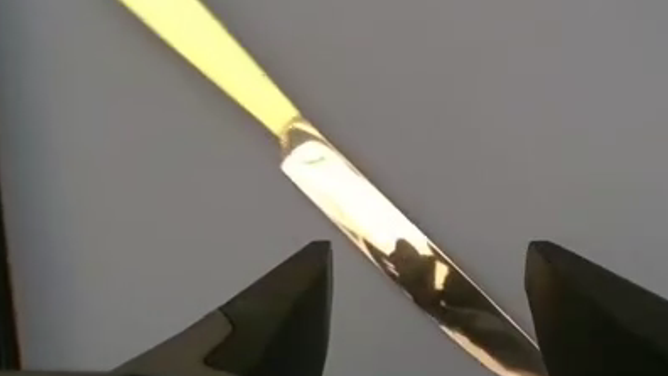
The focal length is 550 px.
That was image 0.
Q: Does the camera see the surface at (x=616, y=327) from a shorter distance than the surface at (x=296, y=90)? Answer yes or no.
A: Yes.
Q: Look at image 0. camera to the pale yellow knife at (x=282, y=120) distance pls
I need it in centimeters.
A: 17.4
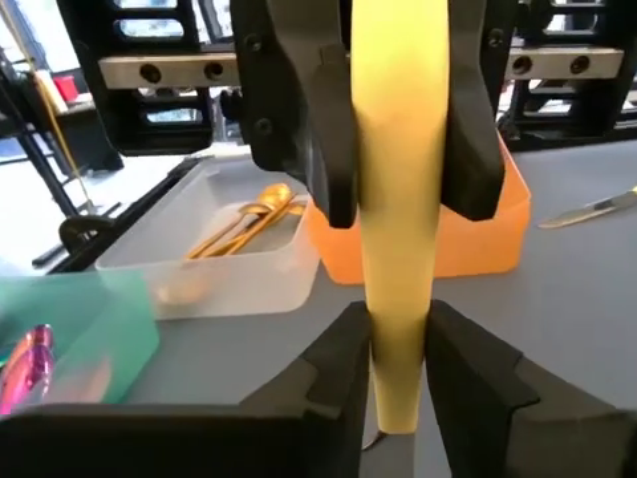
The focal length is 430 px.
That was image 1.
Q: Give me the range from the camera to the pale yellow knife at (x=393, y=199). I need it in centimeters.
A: 7.8
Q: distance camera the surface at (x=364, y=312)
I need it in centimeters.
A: 9.5
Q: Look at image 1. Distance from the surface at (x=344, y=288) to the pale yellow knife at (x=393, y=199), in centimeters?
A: 31.3
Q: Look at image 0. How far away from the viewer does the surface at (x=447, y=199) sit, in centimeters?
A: 16.2
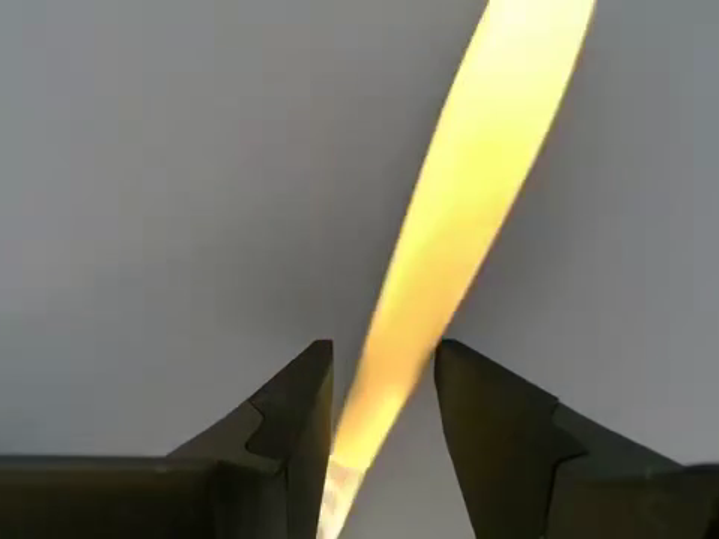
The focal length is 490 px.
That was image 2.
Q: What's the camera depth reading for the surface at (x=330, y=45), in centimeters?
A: 10.3
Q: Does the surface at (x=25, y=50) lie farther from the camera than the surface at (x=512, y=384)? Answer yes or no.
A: Yes.
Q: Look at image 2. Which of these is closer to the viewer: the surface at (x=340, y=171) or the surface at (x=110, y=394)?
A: surface at (x=340, y=171)
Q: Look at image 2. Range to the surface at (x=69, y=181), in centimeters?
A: 11.6
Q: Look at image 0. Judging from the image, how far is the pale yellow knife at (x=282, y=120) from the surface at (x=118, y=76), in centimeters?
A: 6.4
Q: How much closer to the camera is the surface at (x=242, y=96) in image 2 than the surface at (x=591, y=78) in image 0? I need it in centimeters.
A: 4.9
